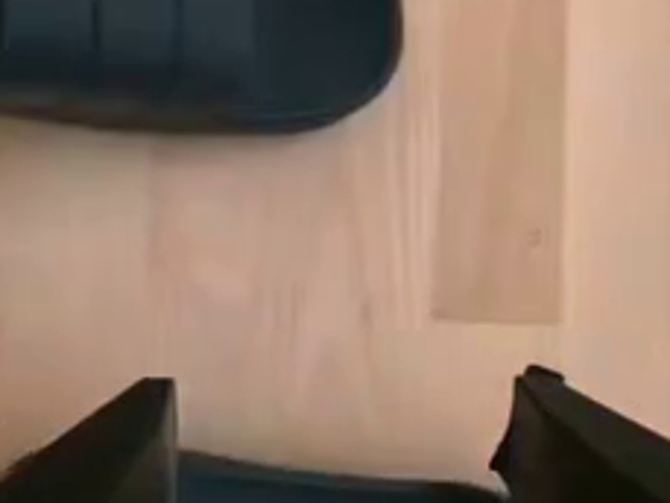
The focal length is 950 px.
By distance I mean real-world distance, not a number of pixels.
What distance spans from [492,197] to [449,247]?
0.078 feet

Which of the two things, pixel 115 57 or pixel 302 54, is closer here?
pixel 115 57

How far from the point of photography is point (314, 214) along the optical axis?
0.962 feet

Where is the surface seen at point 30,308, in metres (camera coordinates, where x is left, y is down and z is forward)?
(0.085, 0.016, 0.258)

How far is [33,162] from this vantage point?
26.2cm

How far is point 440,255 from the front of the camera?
0.309 metres

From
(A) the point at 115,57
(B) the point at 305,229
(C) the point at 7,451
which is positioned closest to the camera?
(A) the point at 115,57

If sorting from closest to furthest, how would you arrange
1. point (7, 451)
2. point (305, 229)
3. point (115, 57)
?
point (115, 57) → point (7, 451) → point (305, 229)

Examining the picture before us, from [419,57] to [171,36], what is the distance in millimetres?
111

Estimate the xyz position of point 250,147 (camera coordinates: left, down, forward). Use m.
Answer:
(0.026, -0.032, 0.287)

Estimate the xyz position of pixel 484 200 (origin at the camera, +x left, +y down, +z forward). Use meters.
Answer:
(-0.048, -0.017, 0.317)

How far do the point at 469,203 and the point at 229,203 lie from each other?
8.2 cm

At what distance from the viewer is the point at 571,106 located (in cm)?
33.3

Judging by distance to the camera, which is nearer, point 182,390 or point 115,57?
point 115,57

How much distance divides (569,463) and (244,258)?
0.659 ft

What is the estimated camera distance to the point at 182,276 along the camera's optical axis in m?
0.276

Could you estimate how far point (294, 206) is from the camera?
29.1cm

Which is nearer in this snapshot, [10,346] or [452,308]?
[10,346]

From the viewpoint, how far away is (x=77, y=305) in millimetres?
263

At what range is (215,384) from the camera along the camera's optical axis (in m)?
0.277

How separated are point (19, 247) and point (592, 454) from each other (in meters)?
0.206

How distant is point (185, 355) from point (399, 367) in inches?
2.71

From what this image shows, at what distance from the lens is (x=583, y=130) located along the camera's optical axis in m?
0.334
